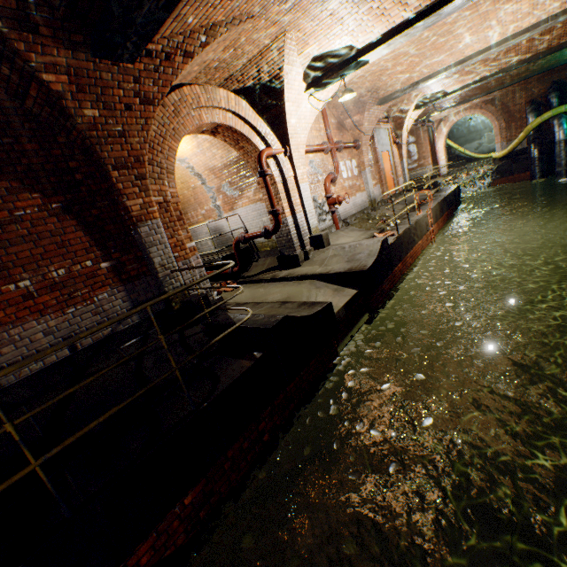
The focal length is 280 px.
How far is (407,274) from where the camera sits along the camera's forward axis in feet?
28.5

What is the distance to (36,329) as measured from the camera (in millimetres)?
3922

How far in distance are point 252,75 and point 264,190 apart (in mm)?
2788

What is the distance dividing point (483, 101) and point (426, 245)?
16617 millimetres

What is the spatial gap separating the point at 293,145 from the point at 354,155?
187 inches

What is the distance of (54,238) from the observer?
4117 millimetres

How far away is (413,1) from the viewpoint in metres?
5.04

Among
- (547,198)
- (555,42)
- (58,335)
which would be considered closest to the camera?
(58,335)

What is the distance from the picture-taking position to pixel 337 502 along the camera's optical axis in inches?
209

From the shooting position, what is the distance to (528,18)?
7484 millimetres

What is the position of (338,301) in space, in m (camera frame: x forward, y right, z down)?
(6.22, 1.21, 0.40)

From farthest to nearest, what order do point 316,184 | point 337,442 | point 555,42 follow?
1. point 555,42
2. point 316,184
3. point 337,442

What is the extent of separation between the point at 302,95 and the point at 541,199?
1851cm

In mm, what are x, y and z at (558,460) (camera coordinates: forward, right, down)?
(6434, 6243, 4011)

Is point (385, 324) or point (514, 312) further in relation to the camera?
point (514, 312)

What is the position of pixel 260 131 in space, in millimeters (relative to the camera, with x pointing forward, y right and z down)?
(7316, -606, -3921)

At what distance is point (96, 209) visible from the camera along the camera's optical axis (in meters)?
4.54

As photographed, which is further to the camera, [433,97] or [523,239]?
[523,239]

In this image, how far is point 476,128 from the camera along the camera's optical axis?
27625 millimetres

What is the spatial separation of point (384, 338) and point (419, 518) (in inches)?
145

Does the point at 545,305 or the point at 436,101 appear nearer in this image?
the point at 545,305

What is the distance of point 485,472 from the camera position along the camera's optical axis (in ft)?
21.0

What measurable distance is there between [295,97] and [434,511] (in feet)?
32.2
